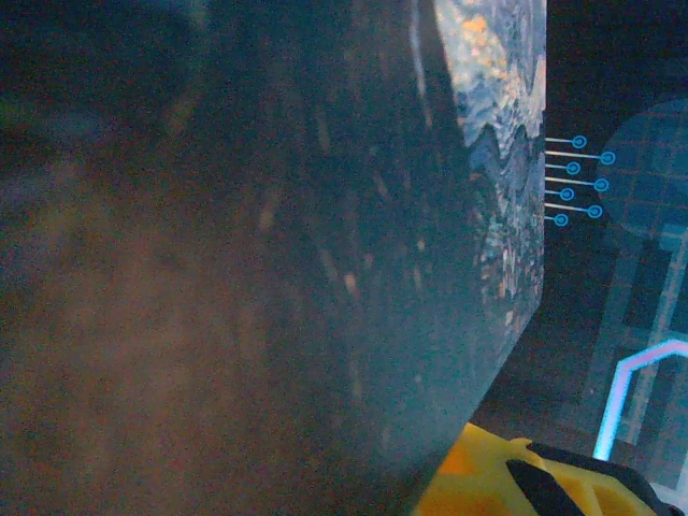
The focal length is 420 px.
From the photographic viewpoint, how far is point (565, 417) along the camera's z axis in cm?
59.8

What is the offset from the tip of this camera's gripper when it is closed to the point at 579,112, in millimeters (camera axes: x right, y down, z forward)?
(329, -237, 486)

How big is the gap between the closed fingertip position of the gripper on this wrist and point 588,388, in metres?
0.62

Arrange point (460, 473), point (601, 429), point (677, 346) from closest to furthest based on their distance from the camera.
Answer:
point (460, 473) < point (677, 346) < point (601, 429)

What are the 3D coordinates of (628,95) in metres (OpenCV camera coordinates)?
(0.380, -0.217, 0.553)

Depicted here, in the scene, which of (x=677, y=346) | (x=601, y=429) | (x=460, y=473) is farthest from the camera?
(x=601, y=429)

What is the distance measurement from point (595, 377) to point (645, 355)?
6.9 cm

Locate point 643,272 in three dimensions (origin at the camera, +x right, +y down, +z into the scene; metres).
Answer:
(0.398, 0.020, 0.550)

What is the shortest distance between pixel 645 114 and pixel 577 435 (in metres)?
0.45

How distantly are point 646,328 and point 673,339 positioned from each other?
3.1 cm

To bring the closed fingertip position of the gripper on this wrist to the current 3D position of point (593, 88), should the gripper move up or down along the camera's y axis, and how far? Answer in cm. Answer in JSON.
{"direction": "up", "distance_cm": 26.7}

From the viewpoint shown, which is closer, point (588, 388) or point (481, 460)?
point (481, 460)

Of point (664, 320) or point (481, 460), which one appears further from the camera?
point (664, 320)

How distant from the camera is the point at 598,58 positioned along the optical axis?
568mm

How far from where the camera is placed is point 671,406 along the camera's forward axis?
539 mm

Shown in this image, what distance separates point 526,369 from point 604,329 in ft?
0.40

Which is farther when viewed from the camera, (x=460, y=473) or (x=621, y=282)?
(x=621, y=282)

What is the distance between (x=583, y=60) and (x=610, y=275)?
301 mm

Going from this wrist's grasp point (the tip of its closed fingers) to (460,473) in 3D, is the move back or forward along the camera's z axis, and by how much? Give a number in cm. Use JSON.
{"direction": "back", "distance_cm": 3.5}

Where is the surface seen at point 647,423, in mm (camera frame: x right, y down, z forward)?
(405, 221, 551)

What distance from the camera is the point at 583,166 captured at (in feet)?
1.90

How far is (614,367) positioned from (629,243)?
0.17 metres

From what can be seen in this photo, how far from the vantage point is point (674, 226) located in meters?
0.53

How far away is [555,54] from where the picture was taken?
0.59m

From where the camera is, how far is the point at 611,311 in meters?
0.57

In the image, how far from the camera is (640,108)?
54.7cm

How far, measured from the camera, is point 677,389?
1.758ft
